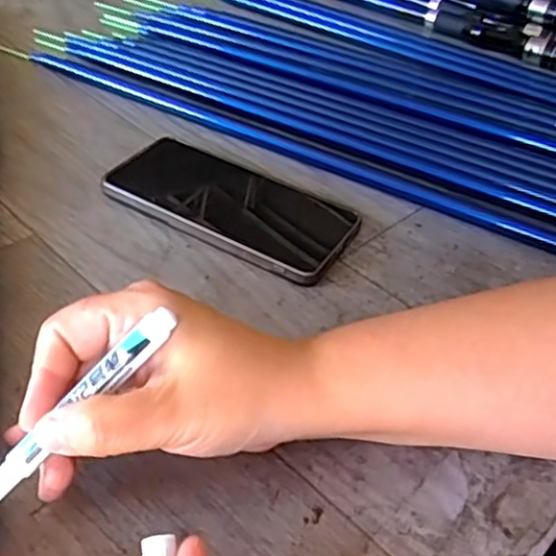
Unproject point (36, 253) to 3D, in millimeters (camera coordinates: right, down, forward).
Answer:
(-143, -15, 383)

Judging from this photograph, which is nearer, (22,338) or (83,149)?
(22,338)

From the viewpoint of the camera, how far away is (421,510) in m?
0.281

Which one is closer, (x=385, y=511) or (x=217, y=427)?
(x=217, y=427)

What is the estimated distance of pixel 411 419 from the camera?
0.896 feet

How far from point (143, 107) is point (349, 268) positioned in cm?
23.5

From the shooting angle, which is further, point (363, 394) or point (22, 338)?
point (22, 338)

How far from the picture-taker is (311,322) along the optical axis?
0.360 meters

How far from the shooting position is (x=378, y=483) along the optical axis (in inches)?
11.37

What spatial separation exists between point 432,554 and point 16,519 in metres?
0.169

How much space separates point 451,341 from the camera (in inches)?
11.01

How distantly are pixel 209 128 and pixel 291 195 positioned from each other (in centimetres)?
10.5

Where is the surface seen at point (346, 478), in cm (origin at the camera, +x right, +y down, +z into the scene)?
(3.0, 8.9, 28.9)

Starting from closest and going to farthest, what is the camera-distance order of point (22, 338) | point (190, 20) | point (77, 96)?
point (22, 338) → point (77, 96) → point (190, 20)

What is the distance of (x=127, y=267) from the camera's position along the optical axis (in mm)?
380

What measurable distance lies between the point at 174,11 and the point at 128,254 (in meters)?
0.388

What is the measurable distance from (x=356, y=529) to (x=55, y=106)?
0.402 m

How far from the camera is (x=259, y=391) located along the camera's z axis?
0.825ft

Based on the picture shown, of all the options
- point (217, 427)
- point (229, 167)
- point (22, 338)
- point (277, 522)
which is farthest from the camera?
point (229, 167)

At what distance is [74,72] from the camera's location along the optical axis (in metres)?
0.553

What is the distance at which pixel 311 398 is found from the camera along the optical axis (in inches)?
10.25

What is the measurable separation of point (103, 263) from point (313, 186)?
163 mm

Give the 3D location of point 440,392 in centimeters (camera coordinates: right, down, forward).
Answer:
(6.7, 4.7, 27.1)
